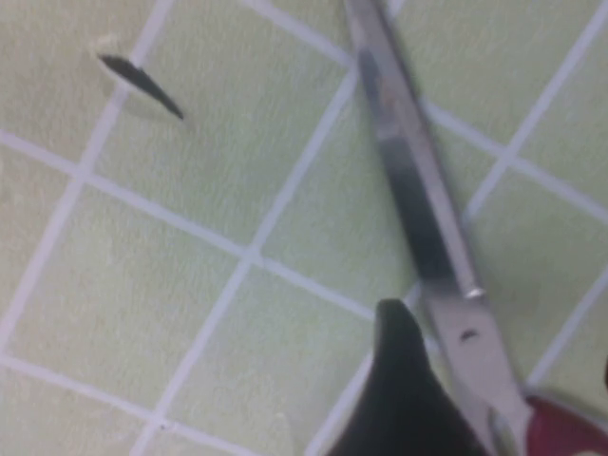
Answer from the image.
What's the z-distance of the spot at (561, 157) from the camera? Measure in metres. The range from the camera to the spot at (561, 157) is 0.146 metres.
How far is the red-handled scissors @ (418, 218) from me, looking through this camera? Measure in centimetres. Measured from the camera, the red-handled scissors @ (418, 218) is 14.5 centimetres away.
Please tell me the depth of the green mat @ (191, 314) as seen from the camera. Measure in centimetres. The z-distance from the camera to the green mat @ (191, 314) is 14.9 centimetres.
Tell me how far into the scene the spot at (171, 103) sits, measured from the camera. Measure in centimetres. The spot at (171, 103) lies at roughly 13.0 centimetres from the camera.
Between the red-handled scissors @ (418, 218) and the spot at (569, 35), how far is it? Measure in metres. The segment joining the spot at (569, 35) and the red-handled scissors @ (418, 218) has a length of 0.055 metres.
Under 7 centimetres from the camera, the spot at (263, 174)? No.
